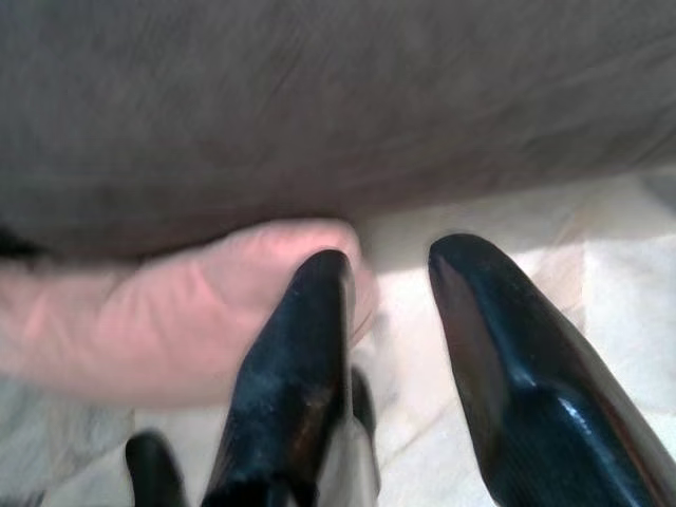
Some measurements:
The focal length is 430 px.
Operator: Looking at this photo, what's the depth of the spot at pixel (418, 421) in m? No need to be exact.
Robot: 0.57 metres
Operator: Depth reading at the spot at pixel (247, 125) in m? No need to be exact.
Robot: 0.24 metres
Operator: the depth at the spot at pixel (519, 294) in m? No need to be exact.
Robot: 0.07 metres
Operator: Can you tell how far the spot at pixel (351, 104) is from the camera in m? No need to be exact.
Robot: 0.23 metres
